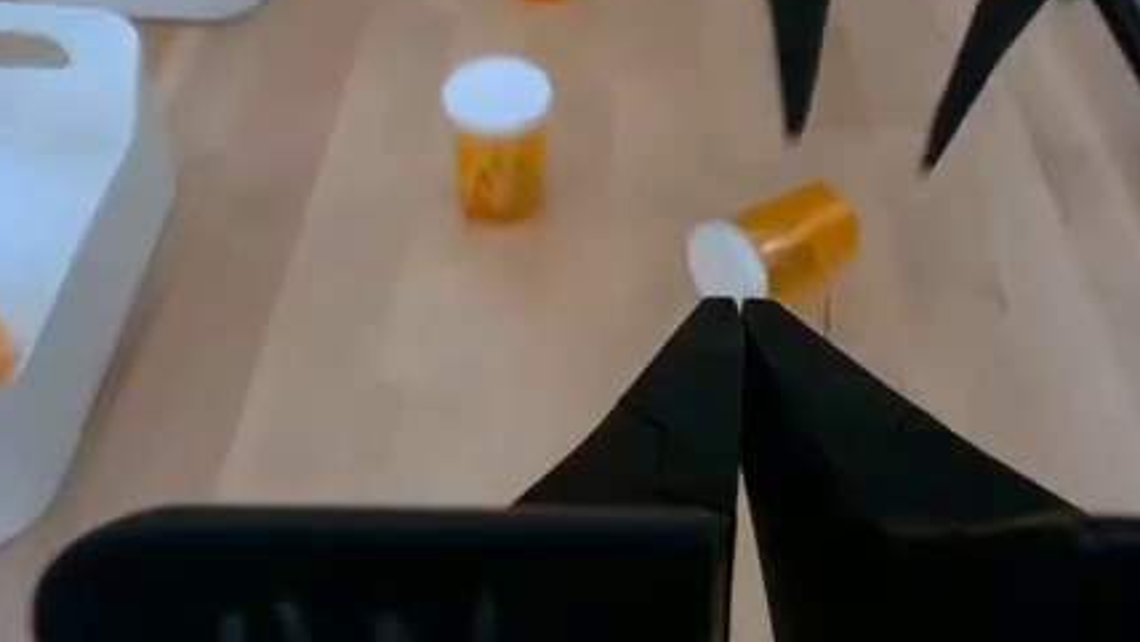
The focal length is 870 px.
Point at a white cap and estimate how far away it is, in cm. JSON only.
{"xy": [496, 94], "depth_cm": 36.6}
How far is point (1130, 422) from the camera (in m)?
0.377
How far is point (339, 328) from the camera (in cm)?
35.6
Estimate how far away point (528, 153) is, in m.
0.374
